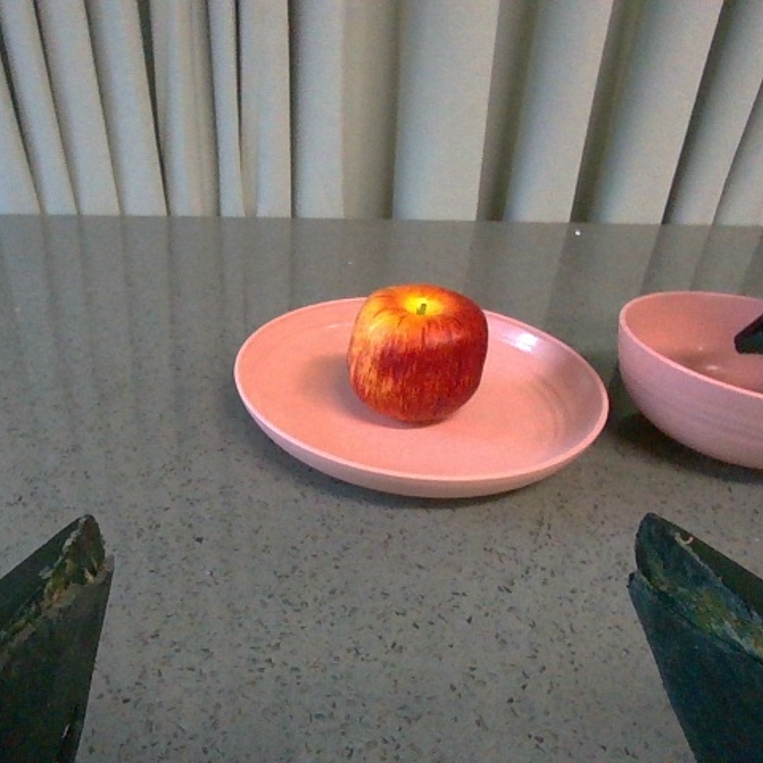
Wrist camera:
**Question:** To centre the plate at 536,412, which direction would be productive to pan, left or right?
**Answer:** Right

**Question:** Which side of the plate at 536,412 would you tap to send it away from the middle of the picture, left or right?
**Answer:** Left

